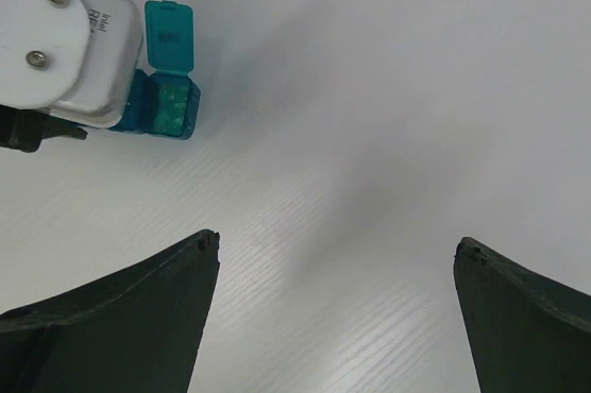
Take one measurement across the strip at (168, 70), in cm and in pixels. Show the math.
Actual size ≈ 8.1 cm
Endpoints: (151, 134), (186, 6)
Size in pixels = √((186 - 151)² + (134 - 6)²) = 133 px
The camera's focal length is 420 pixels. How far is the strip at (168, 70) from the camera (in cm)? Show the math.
Distance from the camera = focal length · actual size / size in pixels = 420 · 8.1 / 133 = 25.6 cm
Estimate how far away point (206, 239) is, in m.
0.14
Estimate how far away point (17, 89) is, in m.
0.12
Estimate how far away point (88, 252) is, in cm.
29.0
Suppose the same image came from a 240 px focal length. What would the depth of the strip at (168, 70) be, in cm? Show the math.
Distance from the camera = focal length · actual size / size in pixels = 240 · 8.1 / 133 = 14.6 cm
